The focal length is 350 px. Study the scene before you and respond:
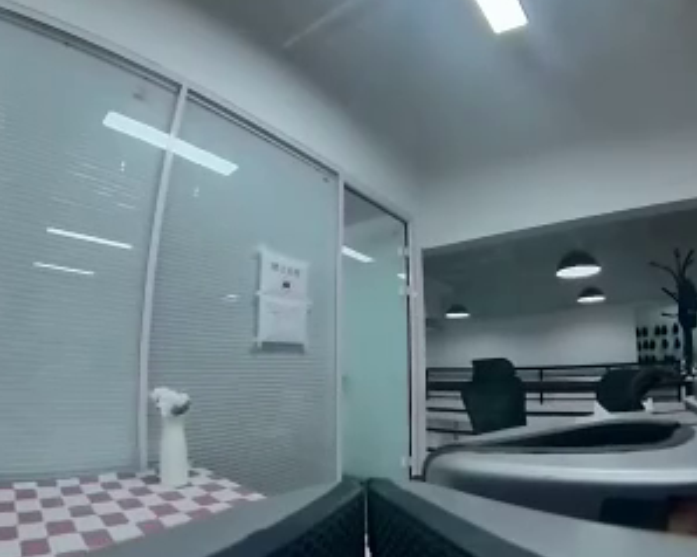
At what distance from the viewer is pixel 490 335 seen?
5380mm

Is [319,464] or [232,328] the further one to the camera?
[319,464]

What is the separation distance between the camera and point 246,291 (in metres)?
1.596

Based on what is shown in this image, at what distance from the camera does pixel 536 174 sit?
2438mm

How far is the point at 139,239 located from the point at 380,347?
66.17 inches

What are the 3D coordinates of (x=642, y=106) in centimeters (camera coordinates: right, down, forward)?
(209.7, -127.0, 197.0)

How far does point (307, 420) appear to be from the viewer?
1.759 metres

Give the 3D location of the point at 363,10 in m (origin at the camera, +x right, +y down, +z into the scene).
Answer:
(0.092, -1.721, 1.972)

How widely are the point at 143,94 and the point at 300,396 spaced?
1601 mm

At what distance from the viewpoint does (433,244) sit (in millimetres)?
2876

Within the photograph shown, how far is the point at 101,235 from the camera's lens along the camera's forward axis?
1133 mm

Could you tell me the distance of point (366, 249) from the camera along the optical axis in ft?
8.048

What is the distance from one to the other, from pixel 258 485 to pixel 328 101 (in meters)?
2.342

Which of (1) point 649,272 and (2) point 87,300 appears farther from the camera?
(1) point 649,272

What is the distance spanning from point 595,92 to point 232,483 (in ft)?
10.812

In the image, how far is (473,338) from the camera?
5494 mm

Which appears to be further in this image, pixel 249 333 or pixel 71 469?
pixel 249 333

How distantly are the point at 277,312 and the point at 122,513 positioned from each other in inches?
44.05

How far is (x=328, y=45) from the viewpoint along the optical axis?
227.5 cm

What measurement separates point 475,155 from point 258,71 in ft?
6.121

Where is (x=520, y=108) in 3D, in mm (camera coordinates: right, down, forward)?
(1414, -1422, 2614)

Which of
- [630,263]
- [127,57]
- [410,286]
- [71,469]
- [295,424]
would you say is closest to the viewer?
[71,469]

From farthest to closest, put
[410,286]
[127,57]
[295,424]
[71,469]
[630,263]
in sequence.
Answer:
[630,263]
[410,286]
[295,424]
[127,57]
[71,469]
